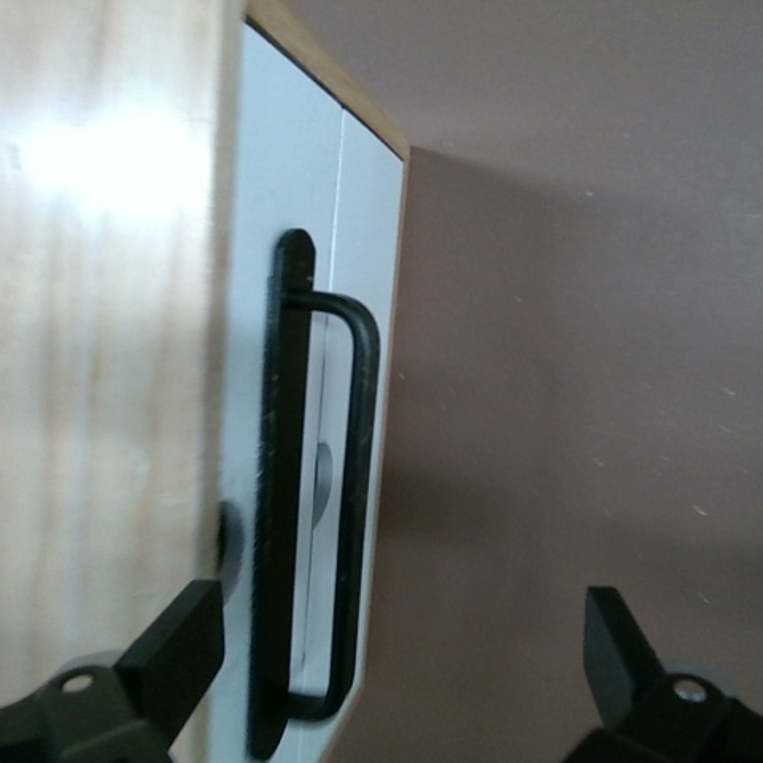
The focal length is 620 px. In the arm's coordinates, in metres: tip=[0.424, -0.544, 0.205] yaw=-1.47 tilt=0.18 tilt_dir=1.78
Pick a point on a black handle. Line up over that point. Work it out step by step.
Black handle: pixel (291, 301)
Where the gripper would land: (488, 453)
Error right in the image: about -0.045 m
Error up in the image: about 0.087 m
Image right, in the arm's axes = (cos(yaw), sin(yaw)) = (cos(-1.47), sin(-1.47)) = (0.101, -0.995)
Image up, in the arm's axes = (-sin(yaw), cos(yaw)) = (0.995, 0.101)
Move = error right * image right + error up * image up = -0.045 * (0.101, -0.995) + 0.087 * (0.995, 0.101) = (0.082, 0.054) m
Target = tip + move = (0.424, -0.544) + (0.082, 0.054) = (0.506, -0.490) m
Distance to move = sqrt(0.082^2 + 0.054^2) = 0.098 m
Lined up already (within 0.02 m)? 0.098 >= 0.02, so no
